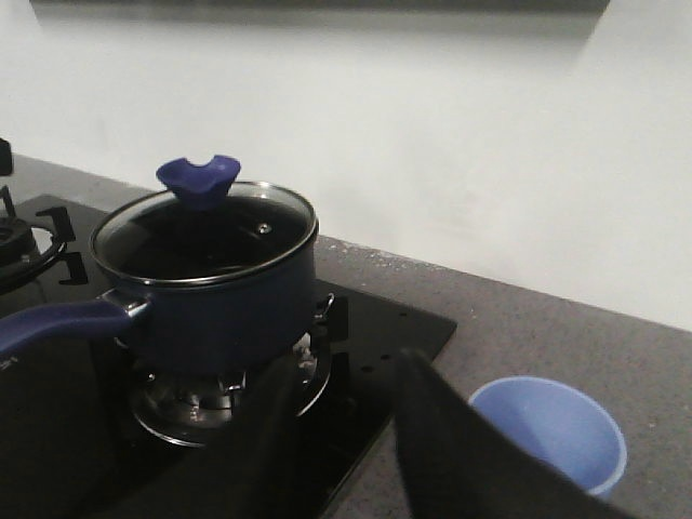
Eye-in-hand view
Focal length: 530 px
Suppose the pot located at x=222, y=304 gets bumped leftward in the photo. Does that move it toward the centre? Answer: no
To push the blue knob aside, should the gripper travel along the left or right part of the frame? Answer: left
